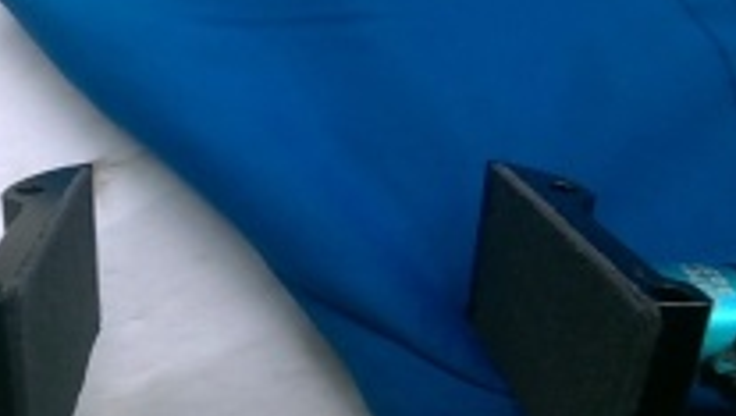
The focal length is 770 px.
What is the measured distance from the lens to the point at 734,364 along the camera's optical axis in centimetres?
7.8

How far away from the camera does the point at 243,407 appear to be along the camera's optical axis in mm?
105

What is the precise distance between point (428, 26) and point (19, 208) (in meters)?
0.068

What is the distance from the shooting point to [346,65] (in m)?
0.118

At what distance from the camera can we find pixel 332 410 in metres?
0.105

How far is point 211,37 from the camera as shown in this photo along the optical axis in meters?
0.125

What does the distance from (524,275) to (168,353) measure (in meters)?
0.052

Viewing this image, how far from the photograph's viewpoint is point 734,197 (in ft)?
0.339

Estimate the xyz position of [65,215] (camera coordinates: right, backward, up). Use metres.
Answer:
(-0.034, -0.083, -0.001)

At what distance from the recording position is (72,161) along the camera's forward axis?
0.126 m

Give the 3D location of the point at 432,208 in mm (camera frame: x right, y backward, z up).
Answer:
(8, -103, 0)

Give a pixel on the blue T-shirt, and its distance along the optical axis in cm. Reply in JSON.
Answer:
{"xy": [574, 5], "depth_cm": 12.3}

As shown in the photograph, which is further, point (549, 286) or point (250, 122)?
point (250, 122)

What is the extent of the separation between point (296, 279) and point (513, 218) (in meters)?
0.031

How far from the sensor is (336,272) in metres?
0.101

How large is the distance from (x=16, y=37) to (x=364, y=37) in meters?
0.072

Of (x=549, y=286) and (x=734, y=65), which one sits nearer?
(x=549, y=286)

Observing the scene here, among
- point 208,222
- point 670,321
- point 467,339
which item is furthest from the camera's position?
point 208,222
